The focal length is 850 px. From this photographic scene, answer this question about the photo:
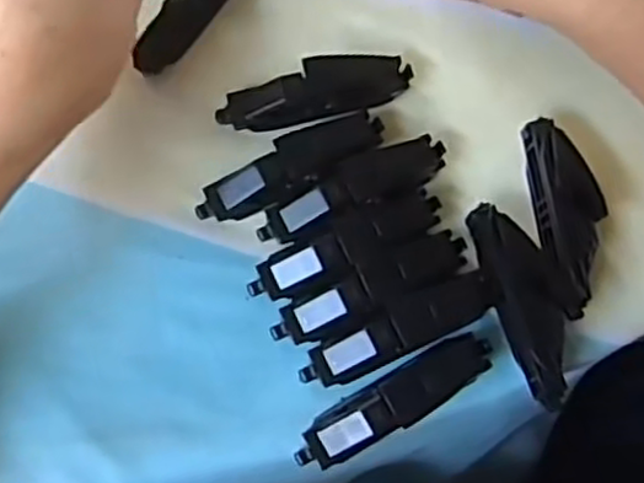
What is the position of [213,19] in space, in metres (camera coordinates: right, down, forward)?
(-0.048, -0.098, 0.370)

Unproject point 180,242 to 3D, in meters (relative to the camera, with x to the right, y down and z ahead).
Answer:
(-0.057, 0.001, 0.340)

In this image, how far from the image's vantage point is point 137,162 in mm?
346

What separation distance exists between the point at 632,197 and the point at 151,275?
0.199 metres

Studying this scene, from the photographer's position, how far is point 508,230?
13.19 inches

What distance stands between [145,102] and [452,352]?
6.39 inches

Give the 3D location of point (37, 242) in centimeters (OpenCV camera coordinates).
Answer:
(-11.2, 0.1, 33.1)

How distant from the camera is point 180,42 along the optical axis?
1.192ft

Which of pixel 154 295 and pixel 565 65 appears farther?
pixel 565 65

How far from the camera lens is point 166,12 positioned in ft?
1.173

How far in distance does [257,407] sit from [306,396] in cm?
1.9

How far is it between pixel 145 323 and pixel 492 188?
15.1 cm

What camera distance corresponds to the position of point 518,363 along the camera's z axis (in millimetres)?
334

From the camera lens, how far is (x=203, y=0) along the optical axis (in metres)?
0.367

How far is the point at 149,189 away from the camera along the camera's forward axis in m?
0.344

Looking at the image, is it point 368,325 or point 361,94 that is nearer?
point 368,325

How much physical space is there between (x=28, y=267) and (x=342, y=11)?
171 mm

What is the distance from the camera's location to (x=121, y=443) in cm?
31.7

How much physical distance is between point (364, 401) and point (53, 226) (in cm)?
14.0

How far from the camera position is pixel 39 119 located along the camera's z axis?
0.900 ft

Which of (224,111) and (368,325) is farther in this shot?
(224,111)
